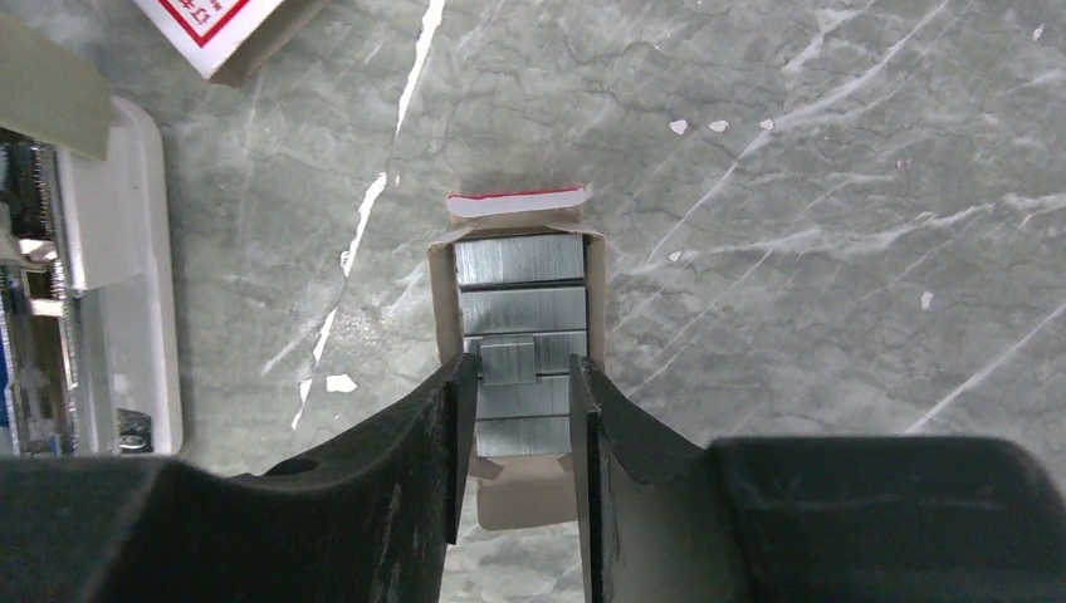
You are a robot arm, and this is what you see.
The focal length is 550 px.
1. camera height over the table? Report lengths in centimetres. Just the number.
15
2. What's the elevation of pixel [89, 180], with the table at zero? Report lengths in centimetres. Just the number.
2
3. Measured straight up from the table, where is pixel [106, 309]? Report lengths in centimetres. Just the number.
2
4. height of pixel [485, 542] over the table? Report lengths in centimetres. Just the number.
0
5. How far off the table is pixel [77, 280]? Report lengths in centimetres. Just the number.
3
